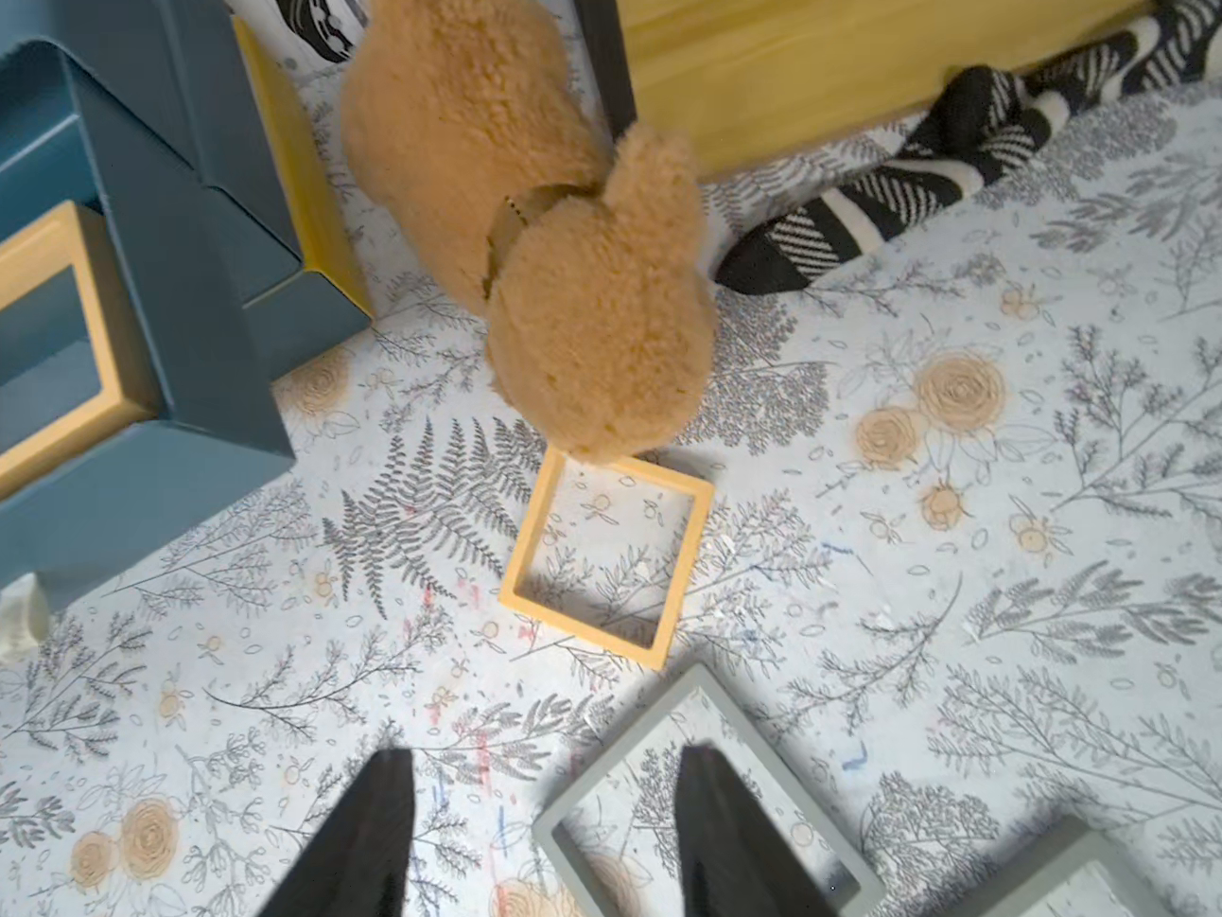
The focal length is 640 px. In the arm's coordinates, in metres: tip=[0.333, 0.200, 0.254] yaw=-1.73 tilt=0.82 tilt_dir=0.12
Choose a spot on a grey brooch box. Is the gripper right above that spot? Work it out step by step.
Grey brooch box: pixel (626, 752)
Where the gripper would land: (678, 687)
Offset right in the picture ≈ -0.026 m
Offset up in the picture ≈ -0.027 m
Picture right, in the arm's axes = (cos(yaw), sin(yaw)) = (cos(-1.73), sin(-1.73)) = (-0.159, -0.987)
Picture up, in the arm's axes = (-sin(yaw), cos(yaw)) = (0.987, -0.159)
Move = offset right × picture right + offset up × picture up = -0.026 × (-0.159, -0.987) + (-0.027) × (0.987, -0.159) = (-0.023, 0.030) m
Target = tip + move = (0.333, 0.200) + (-0.023, 0.030) = (0.310, 0.230) m
Length of the move = √((-0.023)² + 0.030²) = 0.038 m
Lined up (within 0.02 m)? 0.038 ≥ 0.02, so no
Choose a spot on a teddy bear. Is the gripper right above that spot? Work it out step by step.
Teddy bear: pixel (530, 196)
Where the gripper would land: (678, 687)
Offset right in the picture ≈ -0.048 m
Offset up in the picture ≈ 0.201 m
Picture right, in the arm's axes = (cos(yaw), sin(yaw)) = (cos(-1.73), sin(-1.73)) = (-0.159, -0.987)
Picture up, in the arm's axes = (-sin(yaw), cos(yaw)) = (0.987, -0.159)
Move = offset right × picture right + offset up × picture up = -0.048 × (-0.159, -0.987) + 0.201 × (0.987, -0.159) = (0.206, 0.015) m
Target = tip + move = (0.333, 0.200) + (0.206, 0.015) = (0.539, 0.215) m
Length of the move = √(0.206² + 0.015²) = 0.207 m
Lined up (within 0.02 m)? 0.207 ≥ 0.02, so no
